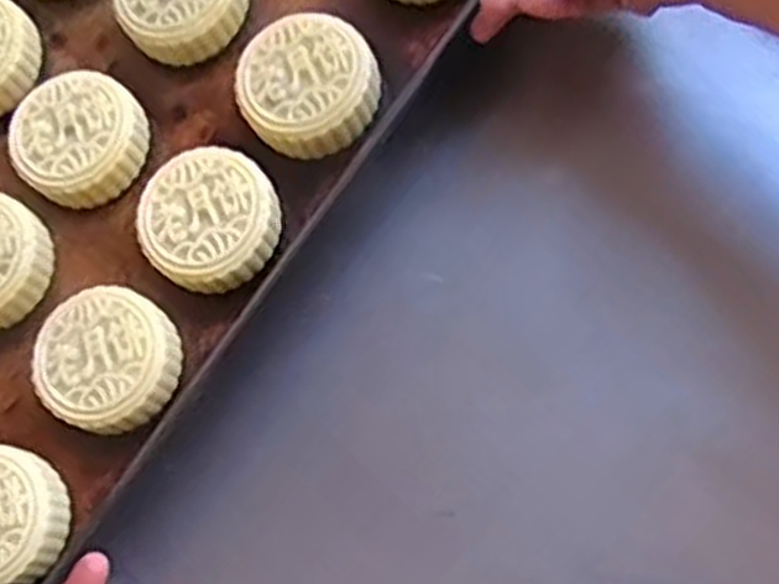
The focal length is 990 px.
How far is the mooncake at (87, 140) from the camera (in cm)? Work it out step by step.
Edge pixels: (7, 140), (150, 140)
Physical size ~ 7.8 cm
Apparent size = 150 - 7 = 143 px
Depth = focal length * physical size / apparent size = 990 * 7.8 / 143 = 54.0 cm
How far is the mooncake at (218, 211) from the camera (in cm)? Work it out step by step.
Edge pixels: (208, 146), (208, 295)
Physical size ~ 7.6 cm
Apparent size = 295 - 146 = 149 px
Depth = focal length * physical size / apparent size = 990 * 7.6 / 149 = 50.5 cm
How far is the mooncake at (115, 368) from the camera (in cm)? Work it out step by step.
Edge pixels: (31, 360), (183, 359)
Physical size ~ 7.7 cm
Apparent size = sqrt((183 - 31)**2 + (360 - 359)**2) = 152 px
Depth = focal length * physical size / apparent size = 990 * 7.7 / 152 = 50.2 cm
